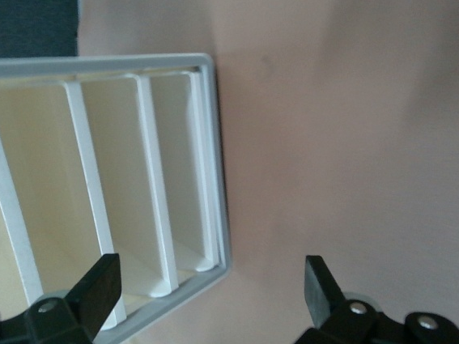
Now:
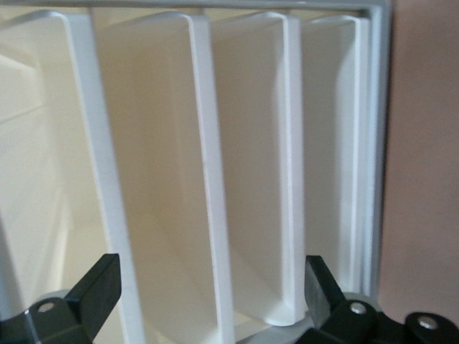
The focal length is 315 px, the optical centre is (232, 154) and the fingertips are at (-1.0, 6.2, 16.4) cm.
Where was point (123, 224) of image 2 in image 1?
[25, 237]
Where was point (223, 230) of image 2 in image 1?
[106, 230]
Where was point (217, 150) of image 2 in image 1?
[96, 174]
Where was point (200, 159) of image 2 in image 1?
[83, 180]
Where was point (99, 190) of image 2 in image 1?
[3, 215]
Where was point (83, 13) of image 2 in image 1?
out of view
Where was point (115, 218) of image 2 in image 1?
[18, 233]
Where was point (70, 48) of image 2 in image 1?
out of view
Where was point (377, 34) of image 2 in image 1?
[206, 83]
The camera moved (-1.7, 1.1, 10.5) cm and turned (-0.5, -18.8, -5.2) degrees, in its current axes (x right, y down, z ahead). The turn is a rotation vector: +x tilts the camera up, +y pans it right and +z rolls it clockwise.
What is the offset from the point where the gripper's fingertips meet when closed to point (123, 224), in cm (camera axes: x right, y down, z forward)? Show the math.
In image 1: (25, 237)
Lens distortion: small, but the point shifts too little to triangulate reliably
Estimated depth ≈ 18.1 cm
Right of the camera = (x − centre x) × depth / focal length = (123 − 232) × 18.1 / 315 = -6.3 cm
Down from the camera = (y − centre y) × depth / focal length = (224 − 154) × 18.1 / 315 = 4.0 cm
From the fingertips = (right, down, depth) − fingertips = (-6.3, 4.0, 18.1) − (-1.0, 6.2, 16.4) = (-5.3, -2.2, 1.7) cm
Between the fingers? no
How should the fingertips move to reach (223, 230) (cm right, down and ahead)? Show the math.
In image 1: (106, 230)
Lens distortion: small, but the point shifts too little to triangulate reliably
Estimated depth ≈ 21.8 cm
Right of the camera = (x − centre x) × depth / focal length = (223 − 232) × 21.8 / 315 = -0.6 cm
Down from the camera = (y − centre y) × depth / focal length = (230 − 154) × 21.8 / 315 = 5.3 cm
From the fingertips = (right, down, depth) − fingertips = (-0.6, 5.3, 21.8) − (-1.0, 6.2, 16.4) = (0.4, -0.9, 5.4) cm
Between the fingers? no
